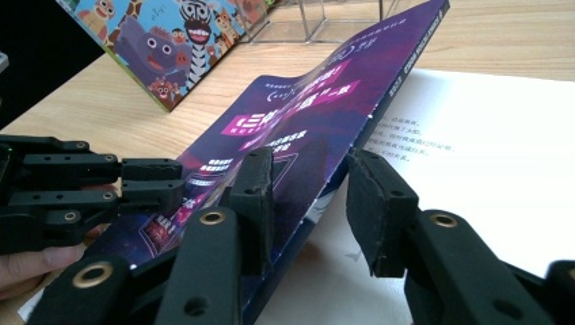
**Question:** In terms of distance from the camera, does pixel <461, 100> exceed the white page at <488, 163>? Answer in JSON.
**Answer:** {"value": true}

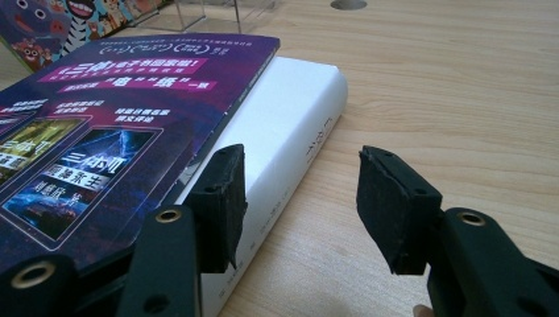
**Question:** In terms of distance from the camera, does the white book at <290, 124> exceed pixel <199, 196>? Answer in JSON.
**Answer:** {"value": true}

